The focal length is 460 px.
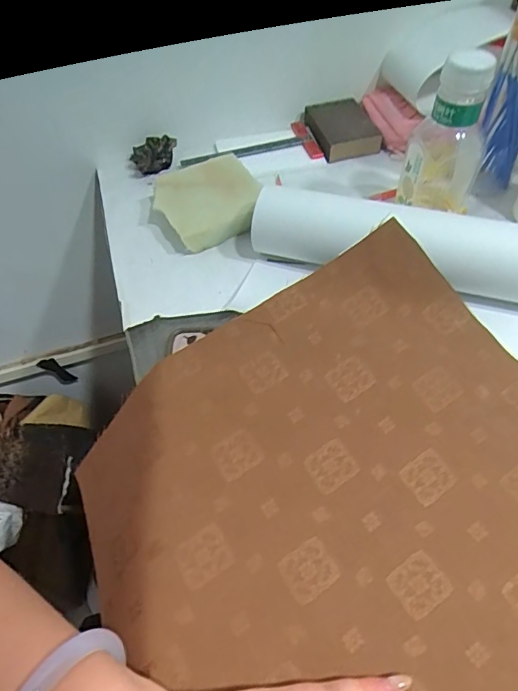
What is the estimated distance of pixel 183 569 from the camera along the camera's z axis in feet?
0.985

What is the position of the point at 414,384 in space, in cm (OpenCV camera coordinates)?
(12.3, 3.1, 36.7)

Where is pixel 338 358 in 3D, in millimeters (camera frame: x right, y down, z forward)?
(64, 11, 374)

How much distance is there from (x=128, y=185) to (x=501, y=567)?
1.782 feet

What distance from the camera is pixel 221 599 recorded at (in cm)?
29.1

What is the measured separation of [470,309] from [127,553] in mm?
332

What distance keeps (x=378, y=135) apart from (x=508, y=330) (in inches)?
11.96

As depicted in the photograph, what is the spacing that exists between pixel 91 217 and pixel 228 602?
0.508 meters

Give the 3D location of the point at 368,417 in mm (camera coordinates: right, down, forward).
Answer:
(83, 54, 352)

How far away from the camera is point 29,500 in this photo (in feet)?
2.335

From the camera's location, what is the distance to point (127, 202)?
0.556 metres

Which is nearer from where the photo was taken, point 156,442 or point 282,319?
point 156,442

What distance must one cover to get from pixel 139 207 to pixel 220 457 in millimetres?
335

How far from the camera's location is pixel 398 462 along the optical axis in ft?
1.099

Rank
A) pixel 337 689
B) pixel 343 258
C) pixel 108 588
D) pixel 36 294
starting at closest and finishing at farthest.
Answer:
pixel 337 689 < pixel 108 588 < pixel 343 258 < pixel 36 294

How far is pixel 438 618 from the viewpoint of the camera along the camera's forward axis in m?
0.281

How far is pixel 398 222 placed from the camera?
399 mm

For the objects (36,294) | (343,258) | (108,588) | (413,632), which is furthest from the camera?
(36,294)

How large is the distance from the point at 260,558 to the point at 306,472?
0.215ft

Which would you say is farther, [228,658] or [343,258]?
[343,258]

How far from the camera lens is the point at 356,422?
350 mm

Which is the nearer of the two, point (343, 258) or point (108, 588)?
point (108, 588)

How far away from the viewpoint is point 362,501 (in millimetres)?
323
